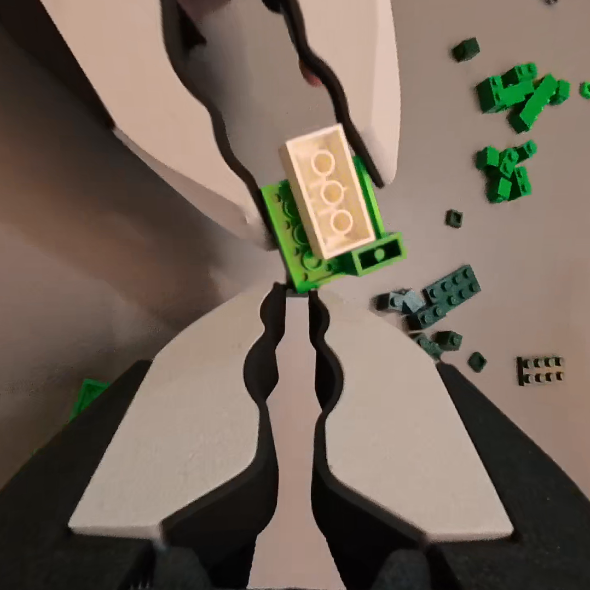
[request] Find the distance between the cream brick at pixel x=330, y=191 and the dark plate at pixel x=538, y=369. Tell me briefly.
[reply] About 0.186 m apart.
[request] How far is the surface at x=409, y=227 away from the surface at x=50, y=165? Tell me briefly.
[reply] I'd say 0.162 m.
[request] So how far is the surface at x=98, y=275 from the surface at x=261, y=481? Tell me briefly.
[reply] It comes to 0.130 m.
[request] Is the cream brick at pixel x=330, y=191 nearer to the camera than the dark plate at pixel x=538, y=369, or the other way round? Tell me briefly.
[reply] The cream brick, it seems.
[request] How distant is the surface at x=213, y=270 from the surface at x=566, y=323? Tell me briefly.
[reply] That's roughly 0.208 m.
